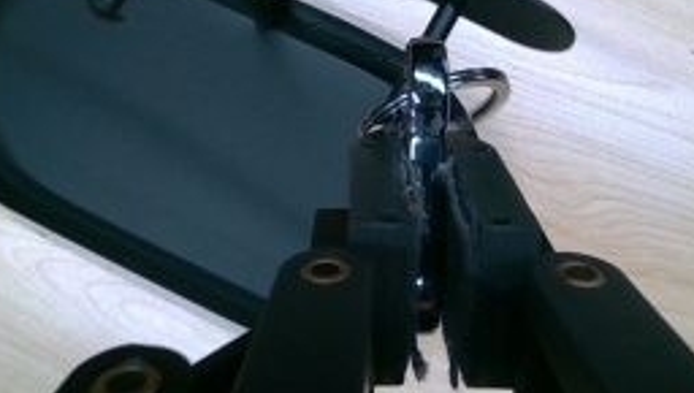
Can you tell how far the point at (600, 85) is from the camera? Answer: 306 mm
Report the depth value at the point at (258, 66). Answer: 316 mm
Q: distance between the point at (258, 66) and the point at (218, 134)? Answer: 42 mm
